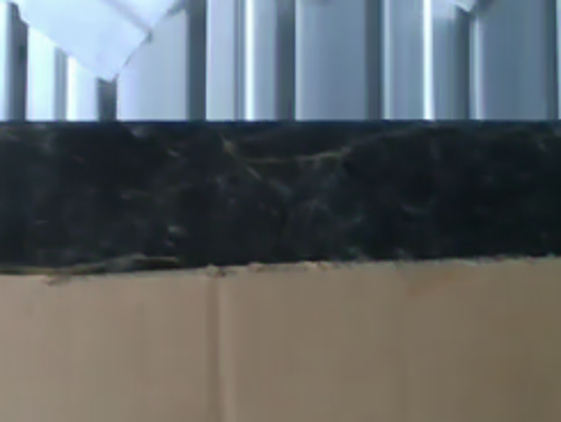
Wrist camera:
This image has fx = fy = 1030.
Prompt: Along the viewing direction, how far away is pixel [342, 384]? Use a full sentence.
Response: Pixel [342, 384] appears at a camera distance of 0.440 m.

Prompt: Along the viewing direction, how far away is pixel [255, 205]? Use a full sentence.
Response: Pixel [255, 205] appears at a camera distance of 0.453 m.

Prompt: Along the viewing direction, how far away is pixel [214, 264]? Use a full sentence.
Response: Pixel [214, 264] appears at a camera distance of 0.447 m.

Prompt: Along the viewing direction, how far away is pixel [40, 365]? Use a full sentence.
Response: Pixel [40, 365] appears at a camera distance of 0.429 m.

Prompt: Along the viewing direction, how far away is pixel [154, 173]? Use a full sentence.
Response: Pixel [154, 173] appears at a camera distance of 0.451 m.

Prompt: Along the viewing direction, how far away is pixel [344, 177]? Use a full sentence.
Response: Pixel [344, 177] appears at a camera distance of 0.458 m.

